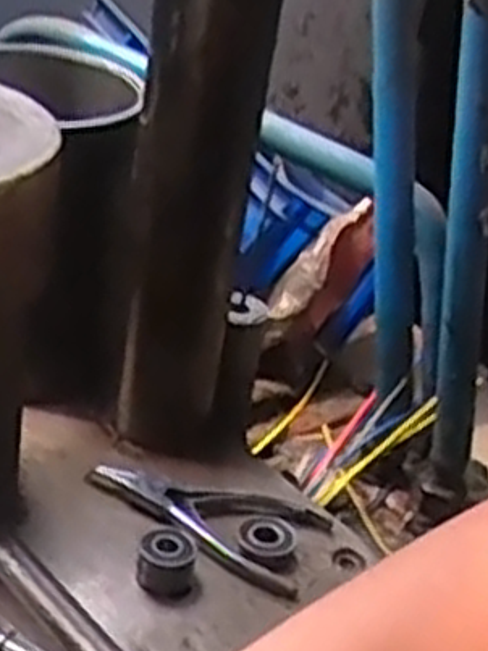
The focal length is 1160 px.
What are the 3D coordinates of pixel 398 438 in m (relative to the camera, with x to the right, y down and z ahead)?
(0.109, 0.081, 0.829)

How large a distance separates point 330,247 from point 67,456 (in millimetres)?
344

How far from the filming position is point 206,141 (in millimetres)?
629

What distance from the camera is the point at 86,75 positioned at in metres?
0.763

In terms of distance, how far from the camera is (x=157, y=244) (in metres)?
0.665

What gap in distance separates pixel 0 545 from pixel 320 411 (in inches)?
15.92

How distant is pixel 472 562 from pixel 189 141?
361 mm

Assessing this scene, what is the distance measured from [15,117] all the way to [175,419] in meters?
0.226

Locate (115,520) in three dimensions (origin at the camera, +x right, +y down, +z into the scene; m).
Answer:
(-0.072, 0.109, 0.642)

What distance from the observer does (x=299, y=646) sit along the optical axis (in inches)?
12.91

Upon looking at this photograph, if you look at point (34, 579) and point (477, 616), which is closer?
point (477, 616)

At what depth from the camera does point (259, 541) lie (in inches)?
25.17

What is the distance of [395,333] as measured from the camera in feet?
2.663

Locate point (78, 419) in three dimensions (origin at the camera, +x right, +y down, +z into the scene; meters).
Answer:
(-0.105, 0.059, 0.730)

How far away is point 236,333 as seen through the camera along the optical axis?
724 millimetres

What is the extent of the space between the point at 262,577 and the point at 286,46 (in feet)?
3.641

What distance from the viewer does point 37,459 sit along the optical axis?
0.680 metres

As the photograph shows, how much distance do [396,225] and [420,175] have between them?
5.8cm

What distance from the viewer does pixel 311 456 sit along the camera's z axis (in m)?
0.887
